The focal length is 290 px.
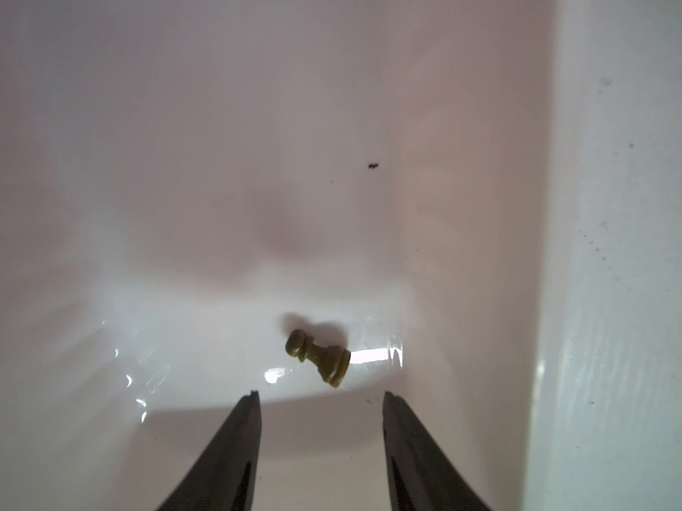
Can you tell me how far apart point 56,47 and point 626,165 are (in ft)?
0.694

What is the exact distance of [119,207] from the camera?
4.30 inches

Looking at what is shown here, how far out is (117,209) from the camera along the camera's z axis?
0.359 feet

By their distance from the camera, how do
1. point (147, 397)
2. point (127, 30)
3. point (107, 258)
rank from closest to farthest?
point (127, 30)
point (107, 258)
point (147, 397)

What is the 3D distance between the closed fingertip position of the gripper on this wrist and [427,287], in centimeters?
6.5

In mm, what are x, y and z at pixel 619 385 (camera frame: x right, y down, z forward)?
(130, 57, 146)

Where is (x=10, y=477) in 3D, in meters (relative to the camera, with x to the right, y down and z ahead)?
(-0.110, 0.069, 0.087)

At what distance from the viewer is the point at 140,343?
0.419ft

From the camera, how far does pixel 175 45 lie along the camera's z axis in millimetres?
94

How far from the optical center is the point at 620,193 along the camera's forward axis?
0.119m

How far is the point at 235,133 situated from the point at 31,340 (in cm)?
10.3

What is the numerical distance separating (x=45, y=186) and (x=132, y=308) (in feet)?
0.182

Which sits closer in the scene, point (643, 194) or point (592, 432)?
point (643, 194)

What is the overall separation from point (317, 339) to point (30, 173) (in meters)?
0.127

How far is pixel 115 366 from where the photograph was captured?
0.127 meters

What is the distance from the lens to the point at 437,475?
0.213ft

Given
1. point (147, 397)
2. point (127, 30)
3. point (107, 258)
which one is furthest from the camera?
point (147, 397)

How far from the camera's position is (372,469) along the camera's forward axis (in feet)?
0.509

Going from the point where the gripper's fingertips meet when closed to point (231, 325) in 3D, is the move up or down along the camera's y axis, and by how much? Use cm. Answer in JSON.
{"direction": "up", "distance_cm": 1.9}

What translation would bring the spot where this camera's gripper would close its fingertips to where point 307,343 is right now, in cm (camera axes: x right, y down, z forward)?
(-0.8, -1.3, 2.9)

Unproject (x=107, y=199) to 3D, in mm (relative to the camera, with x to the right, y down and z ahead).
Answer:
(-95, -21, 108)

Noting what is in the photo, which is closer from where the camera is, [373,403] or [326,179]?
[326,179]

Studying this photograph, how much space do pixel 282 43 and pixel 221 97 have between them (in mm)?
28

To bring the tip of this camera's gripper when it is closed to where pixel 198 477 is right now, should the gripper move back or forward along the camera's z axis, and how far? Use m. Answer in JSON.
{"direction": "back", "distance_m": 0.036}

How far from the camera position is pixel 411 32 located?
0.098 m

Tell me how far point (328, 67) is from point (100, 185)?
9.9cm

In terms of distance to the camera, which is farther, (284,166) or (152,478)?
(152,478)
